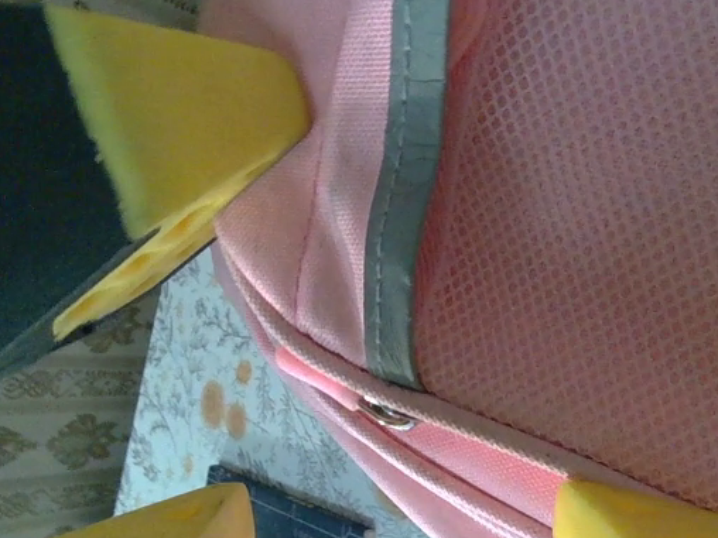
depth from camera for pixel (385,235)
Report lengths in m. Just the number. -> 0.089
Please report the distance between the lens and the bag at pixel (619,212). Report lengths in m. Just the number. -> 0.077
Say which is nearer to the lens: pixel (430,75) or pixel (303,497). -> pixel (430,75)
